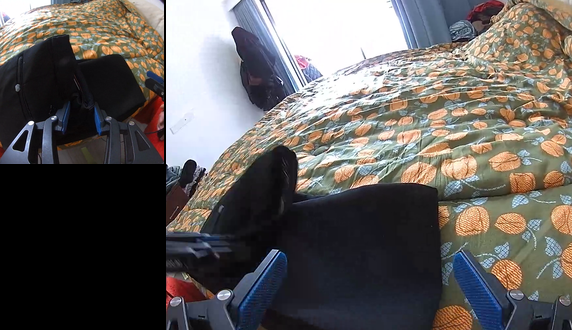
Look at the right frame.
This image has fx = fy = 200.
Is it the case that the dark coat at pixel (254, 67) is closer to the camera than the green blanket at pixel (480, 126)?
no
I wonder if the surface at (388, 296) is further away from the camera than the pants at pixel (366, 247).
no
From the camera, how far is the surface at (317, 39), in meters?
2.654
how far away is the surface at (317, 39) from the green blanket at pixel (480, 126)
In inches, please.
125.5
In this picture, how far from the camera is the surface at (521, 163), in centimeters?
19.4
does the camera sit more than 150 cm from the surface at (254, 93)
yes
